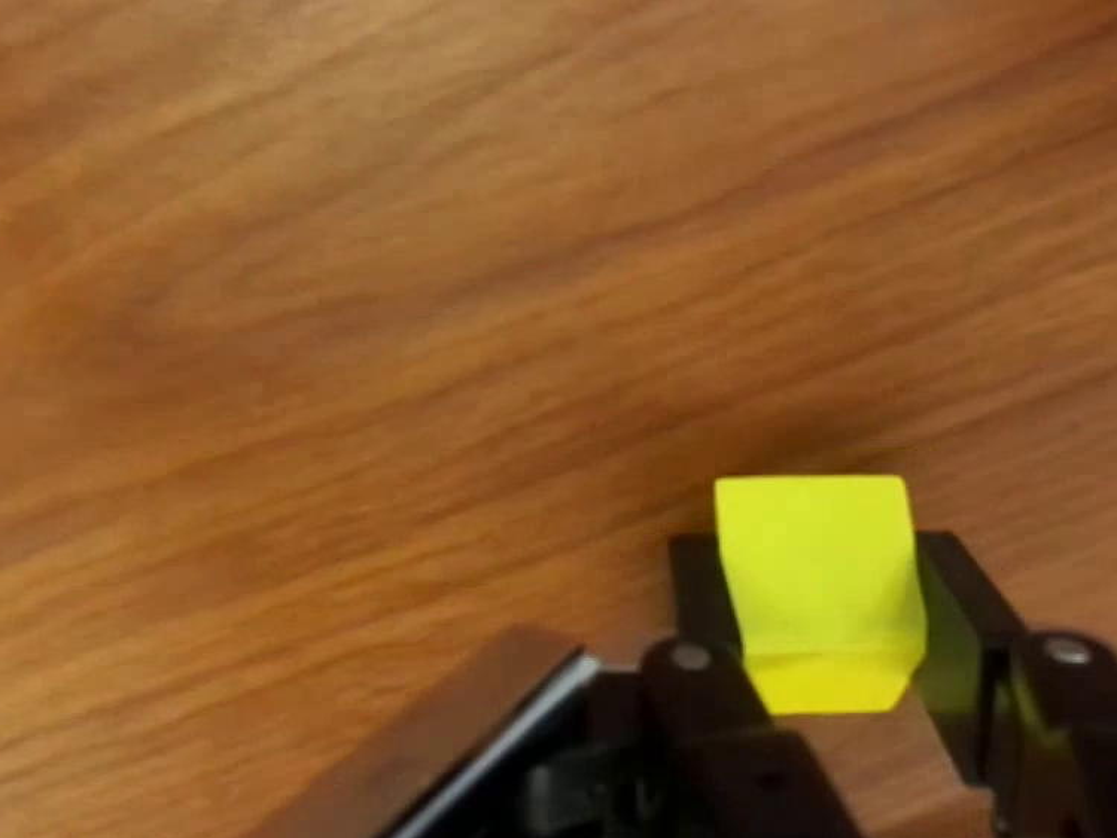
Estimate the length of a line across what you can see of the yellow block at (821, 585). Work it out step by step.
Actual span ≈ 3.6 cm
Opposite edges: (808, 474), (838, 715)
Apparent span = sqrt((838 - 808)^2 + (715 - 474)^2) = 243 px
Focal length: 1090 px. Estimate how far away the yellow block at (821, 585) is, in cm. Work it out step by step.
Distance from the camera = focal length * actual span / apparent span = 1090 * 3.6 / 243 = 16.1 cm
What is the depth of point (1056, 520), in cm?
17.8
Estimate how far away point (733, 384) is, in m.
0.173
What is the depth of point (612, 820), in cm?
12.1
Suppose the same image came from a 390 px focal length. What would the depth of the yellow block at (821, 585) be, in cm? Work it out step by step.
Distance from the camera = focal length * actual span / apparent span = 390 * 3.6 / 243 = 5.8 cm
